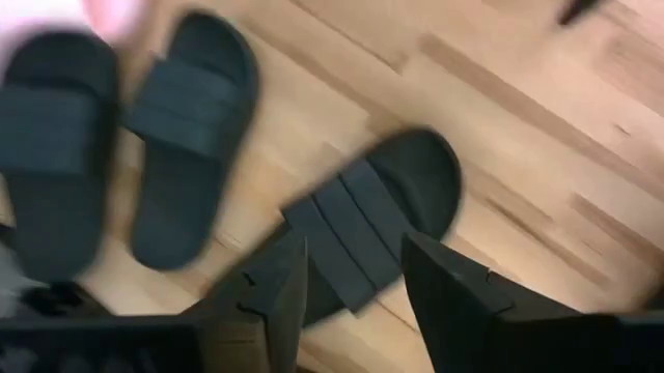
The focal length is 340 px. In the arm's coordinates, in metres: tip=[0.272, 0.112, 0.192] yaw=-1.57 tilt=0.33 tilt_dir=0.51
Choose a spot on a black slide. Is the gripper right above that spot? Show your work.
Black slide: pixel (369, 224)
Spot straight below the gripper: (378, 195)
Gap right in the image ≈ -0.006 m
Gap up in the image ≈ -0.023 m
Image right, in the arm's axes = (cos(yaw), sin(yaw)) = (cos(-1.57), sin(-1.57)) = (0.001, -1.000)
Image up, in the arm's axes = (-sin(yaw), cos(yaw)) = (1.000, 0.001)
Move = gap right × image right + gap up × image up = -0.006 × (0.001, -1.000) + (-0.023) × (1.000, 0.001) = (-0.023, 0.006) m
Target = tip + move = (0.272, 0.112) + (-0.023, 0.006) = (0.249, 0.118) m
Length of the move = √((-0.023)² + 0.006²) = 0.024 m
Lined up (within 0.02 m)? 0.024 ≥ 0.02, so no
